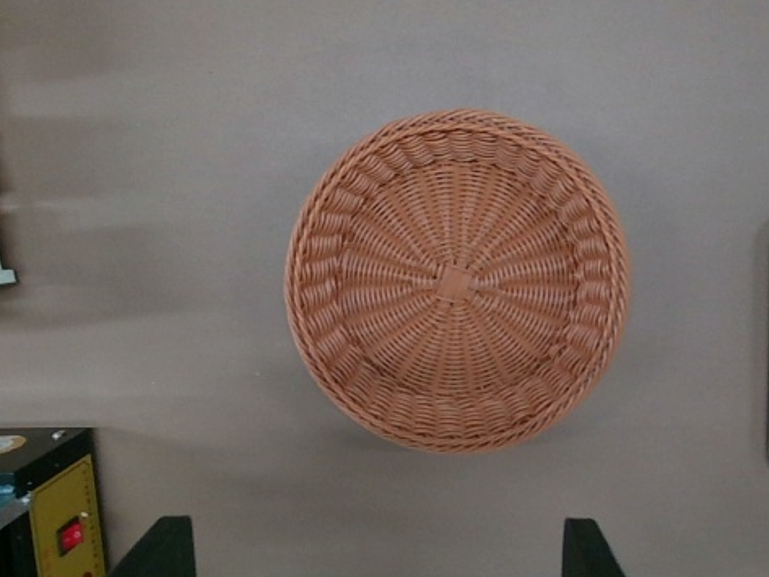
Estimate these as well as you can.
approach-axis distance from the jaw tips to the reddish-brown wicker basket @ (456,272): 16.7 inches
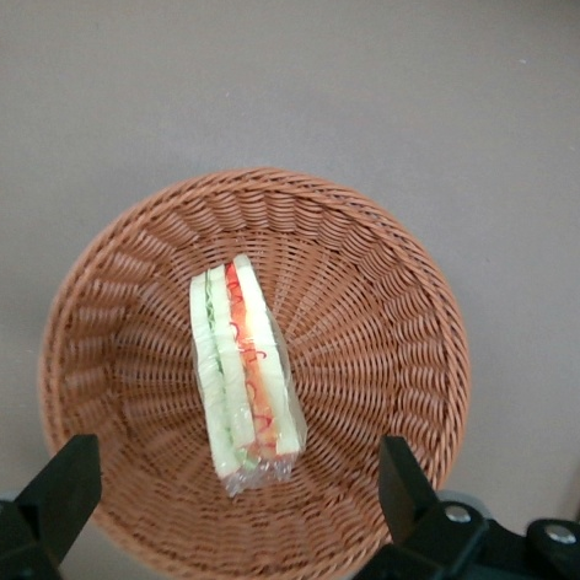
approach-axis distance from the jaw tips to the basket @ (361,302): 7.9 inches
